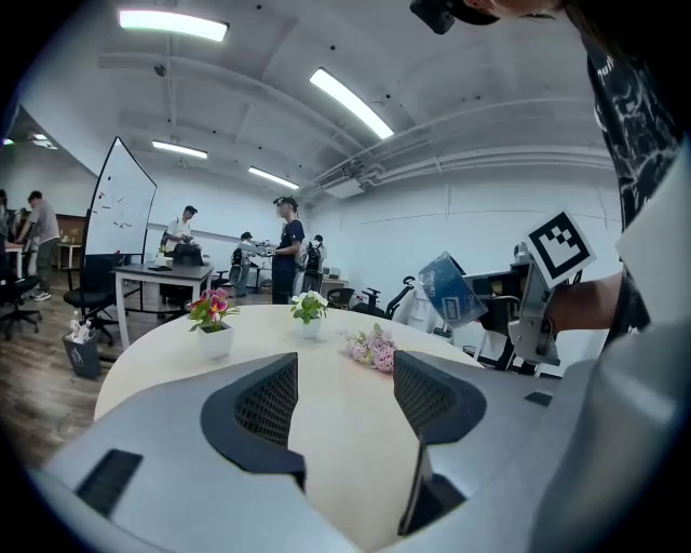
A straight line from the tape roll seen at column 451, row 288 to the spot at pixel column 334, row 408 would be 10.3 in long.
The spot at pixel column 257, row 278 and the spot at pixel column 441, row 154 are 203.3 in apart.
The real-world distance between the spot at pixel column 350, row 148 and the spot at pixel column 305, row 297 is approximately 143.7 in.
